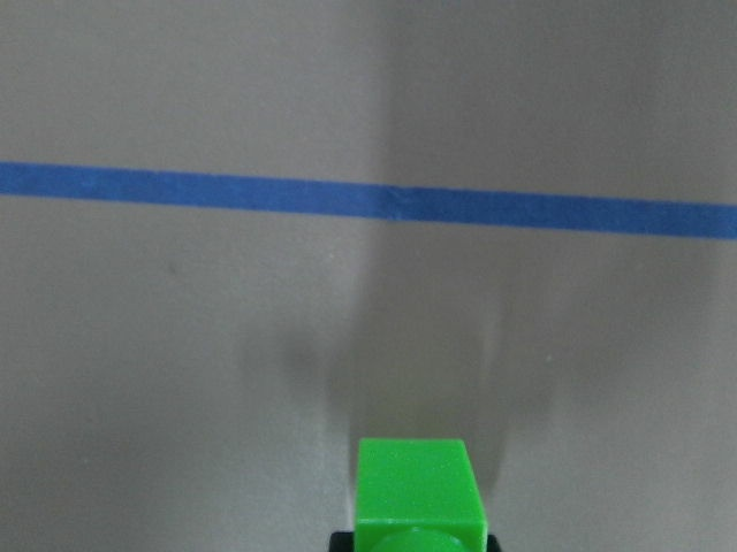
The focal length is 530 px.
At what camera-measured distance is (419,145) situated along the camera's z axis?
15.7 centimetres

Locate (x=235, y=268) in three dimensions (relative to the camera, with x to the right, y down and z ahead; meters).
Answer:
(-0.042, -0.002, 0.166)

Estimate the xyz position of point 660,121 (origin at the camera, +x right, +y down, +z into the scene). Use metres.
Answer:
(0.084, -0.044, 0.153)

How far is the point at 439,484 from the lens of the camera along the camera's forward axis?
13.6 centimetres

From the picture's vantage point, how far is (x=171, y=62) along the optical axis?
0.511ft

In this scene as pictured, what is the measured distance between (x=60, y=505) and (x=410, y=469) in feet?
0.419

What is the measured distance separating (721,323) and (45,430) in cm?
22.1

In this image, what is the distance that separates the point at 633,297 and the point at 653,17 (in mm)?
80

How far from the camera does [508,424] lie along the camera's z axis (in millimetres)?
172

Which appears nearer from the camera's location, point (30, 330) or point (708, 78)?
point (708, 78)

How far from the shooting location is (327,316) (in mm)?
168

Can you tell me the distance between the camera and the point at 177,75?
15.6 centimetres

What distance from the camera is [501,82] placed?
0.153 meters

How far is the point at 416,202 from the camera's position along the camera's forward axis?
0.526ft

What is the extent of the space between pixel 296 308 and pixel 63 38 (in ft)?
0.344

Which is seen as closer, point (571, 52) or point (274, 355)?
point (571, 52)

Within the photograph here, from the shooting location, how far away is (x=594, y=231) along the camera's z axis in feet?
0.524

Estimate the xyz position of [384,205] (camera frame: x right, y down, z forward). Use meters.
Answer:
(0.004, -0.021, 0.161)

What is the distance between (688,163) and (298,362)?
13.2 centimetres
